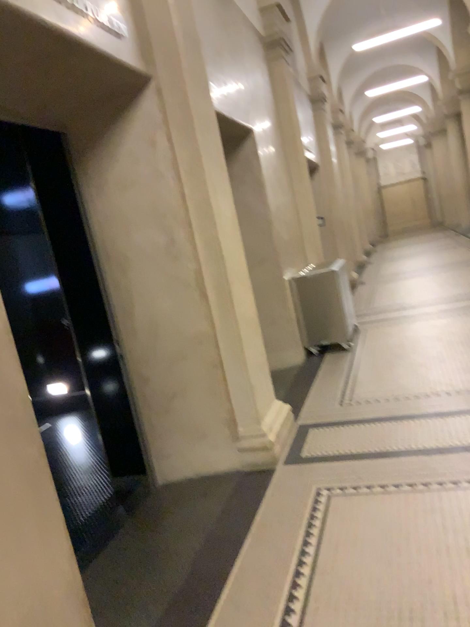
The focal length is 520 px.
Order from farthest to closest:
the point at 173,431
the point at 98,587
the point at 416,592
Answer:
the point at 173,431 > the point at 98,587 > the point at 416,592

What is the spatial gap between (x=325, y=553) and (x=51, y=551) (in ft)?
4.50

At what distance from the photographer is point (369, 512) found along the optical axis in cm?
283

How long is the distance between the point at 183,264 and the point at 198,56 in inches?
60.2

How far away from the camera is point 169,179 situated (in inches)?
137

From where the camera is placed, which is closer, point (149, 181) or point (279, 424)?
point (149, 181)

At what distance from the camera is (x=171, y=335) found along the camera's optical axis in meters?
3.61

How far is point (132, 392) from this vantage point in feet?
12.1

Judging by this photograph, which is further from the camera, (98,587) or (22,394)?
(98,587)

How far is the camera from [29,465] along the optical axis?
69.9 inches

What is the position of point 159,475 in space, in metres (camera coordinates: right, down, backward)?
(-0.54, 1.22, -3.76)

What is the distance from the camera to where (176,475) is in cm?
375

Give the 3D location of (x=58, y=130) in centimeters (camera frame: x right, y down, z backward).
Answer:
(-109, -110, -323)

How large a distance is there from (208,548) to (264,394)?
4.27ft

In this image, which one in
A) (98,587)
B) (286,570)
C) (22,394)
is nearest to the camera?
(22,394)

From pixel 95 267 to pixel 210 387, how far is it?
3.77 feet

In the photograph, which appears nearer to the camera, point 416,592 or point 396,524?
point 416,592

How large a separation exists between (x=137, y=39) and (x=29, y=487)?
106 inches

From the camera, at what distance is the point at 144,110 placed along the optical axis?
134 inches

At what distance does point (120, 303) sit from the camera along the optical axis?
3582 millimetres

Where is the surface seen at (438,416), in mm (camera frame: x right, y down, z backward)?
(1535, 824, -3898)

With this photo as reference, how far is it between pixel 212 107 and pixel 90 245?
1891 millimetres

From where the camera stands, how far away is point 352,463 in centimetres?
343
